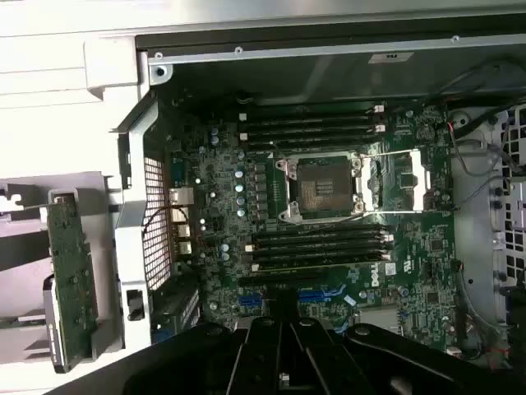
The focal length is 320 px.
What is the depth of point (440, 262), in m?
0.361
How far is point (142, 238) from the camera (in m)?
0.204
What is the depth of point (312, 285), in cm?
35.8
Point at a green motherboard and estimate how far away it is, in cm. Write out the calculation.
Pixel: (283, 220)
Edge pixels: (176, 233), (453, 224)
Size in the image = sqrt((453 - 176)**2 + (233 - 224)**2) = 277 px
Real size ~ 30.5 cm
Distance = focal length * real size / size in the image = 320 * 30.5 / 277 = 35.2 cm
